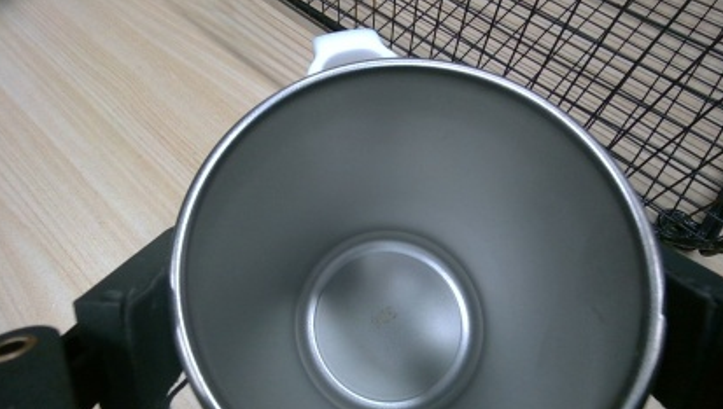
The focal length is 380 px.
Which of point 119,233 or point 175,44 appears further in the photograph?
point 175,44

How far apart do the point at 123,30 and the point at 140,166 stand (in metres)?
0.111

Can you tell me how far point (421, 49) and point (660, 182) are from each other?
141 millimetres

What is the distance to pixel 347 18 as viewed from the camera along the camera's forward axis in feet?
0.777

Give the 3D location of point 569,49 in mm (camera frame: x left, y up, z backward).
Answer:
(-122, 91, -221)

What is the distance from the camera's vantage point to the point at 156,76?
225 mm

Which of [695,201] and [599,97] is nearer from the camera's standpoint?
[695,201]

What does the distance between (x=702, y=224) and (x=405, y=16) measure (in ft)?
0.625

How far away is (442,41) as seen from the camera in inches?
9.00

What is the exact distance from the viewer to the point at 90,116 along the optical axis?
21.3 cm

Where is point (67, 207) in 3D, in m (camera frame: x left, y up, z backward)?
(0.146, -0.001, -0.188)

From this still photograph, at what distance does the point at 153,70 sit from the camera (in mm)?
227

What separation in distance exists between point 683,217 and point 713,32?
0.140 meters

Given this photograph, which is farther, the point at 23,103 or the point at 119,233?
the point at 23,103

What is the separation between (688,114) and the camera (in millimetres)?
198

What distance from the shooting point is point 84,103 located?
0.217m

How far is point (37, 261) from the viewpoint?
175mm
